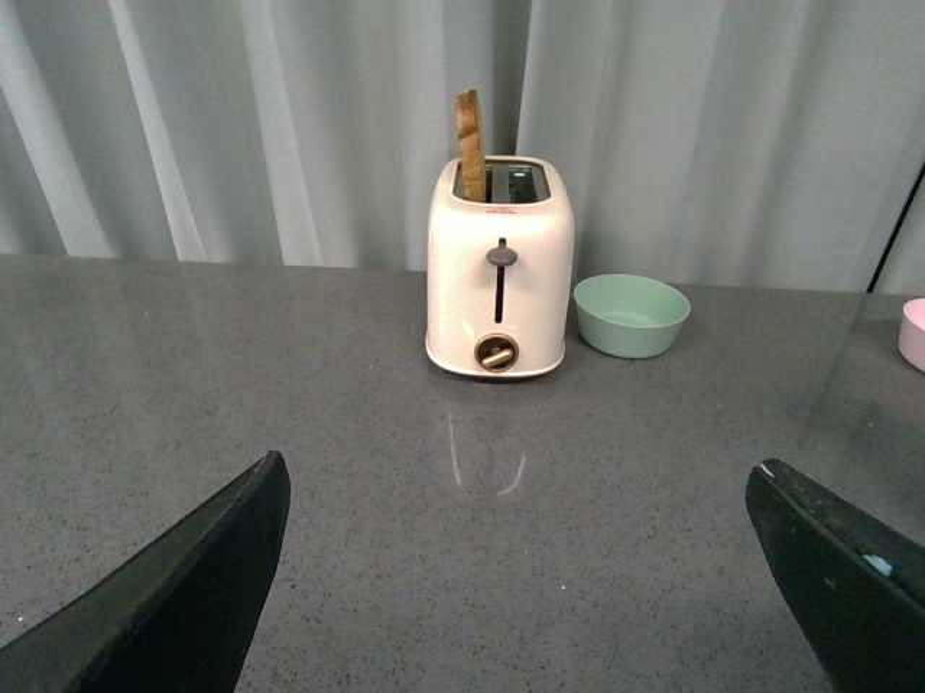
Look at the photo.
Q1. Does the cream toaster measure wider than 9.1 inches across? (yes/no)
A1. no

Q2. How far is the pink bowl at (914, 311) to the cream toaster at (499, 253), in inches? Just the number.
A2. 18.8

